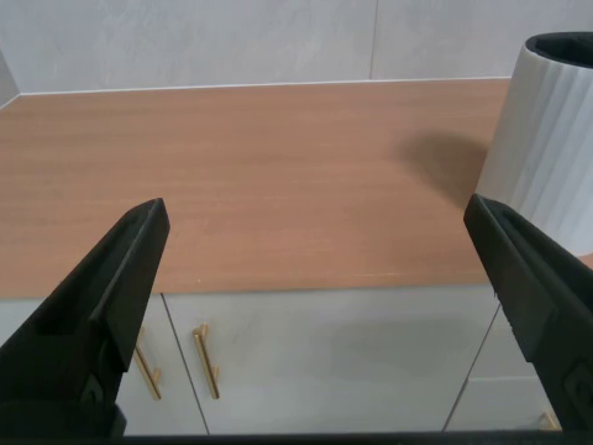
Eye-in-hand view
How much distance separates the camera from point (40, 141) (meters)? 0.64 m
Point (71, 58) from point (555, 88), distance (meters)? 0.85 m
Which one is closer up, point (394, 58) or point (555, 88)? point (555, 88)
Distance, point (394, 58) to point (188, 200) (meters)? 0.56 m
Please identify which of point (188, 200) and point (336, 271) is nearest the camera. point (336, 271)
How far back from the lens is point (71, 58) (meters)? 0.80 m
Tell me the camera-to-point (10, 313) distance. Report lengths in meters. 0.43 m
